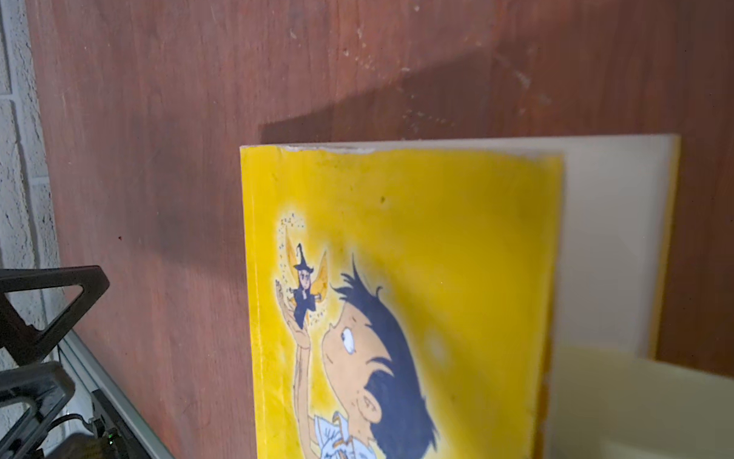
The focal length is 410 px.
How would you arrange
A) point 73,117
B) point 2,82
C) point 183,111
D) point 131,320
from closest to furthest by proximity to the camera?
point 183,111, point 131,320, point 73,117, point 2,82

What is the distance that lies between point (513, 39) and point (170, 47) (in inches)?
7.82

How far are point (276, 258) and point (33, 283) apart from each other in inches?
7.24

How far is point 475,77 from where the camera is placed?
0.123 metres

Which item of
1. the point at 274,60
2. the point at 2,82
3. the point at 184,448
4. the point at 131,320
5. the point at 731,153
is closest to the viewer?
the point at 731,153

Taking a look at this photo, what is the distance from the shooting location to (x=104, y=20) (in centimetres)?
28.6

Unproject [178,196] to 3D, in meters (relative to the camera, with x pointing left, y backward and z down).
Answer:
(0.123, -0.247, -0.020)

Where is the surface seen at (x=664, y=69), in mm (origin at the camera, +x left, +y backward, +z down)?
(-61, -99, -32)

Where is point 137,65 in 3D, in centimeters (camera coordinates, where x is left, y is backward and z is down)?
(16.1, -25.9, -10.7)

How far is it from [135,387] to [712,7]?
43.1 cm

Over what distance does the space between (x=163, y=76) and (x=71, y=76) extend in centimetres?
21.3

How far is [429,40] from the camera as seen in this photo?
12.9 centimetres

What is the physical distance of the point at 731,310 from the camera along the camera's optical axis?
10.0cm

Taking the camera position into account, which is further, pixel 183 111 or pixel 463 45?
pixel 183 111

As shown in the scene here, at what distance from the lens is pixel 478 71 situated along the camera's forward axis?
0.400 ft

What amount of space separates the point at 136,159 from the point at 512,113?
0.884 feet

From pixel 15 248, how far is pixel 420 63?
67.3cm

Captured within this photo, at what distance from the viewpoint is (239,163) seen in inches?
7.79

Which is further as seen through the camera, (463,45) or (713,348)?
(463,45)

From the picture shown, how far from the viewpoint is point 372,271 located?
0.349 feet

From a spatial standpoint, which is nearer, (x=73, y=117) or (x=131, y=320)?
(x=131, y=320)

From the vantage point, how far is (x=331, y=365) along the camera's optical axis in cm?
12.5

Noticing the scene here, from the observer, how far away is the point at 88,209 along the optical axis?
38.0cm
